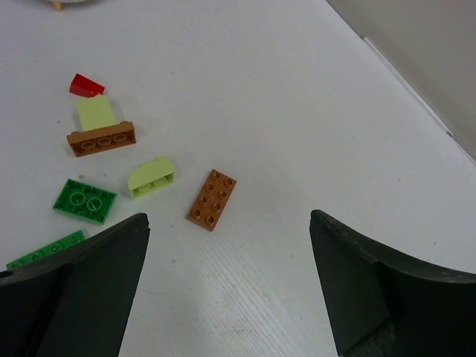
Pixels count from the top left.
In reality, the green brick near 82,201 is 33 millimeters wide.
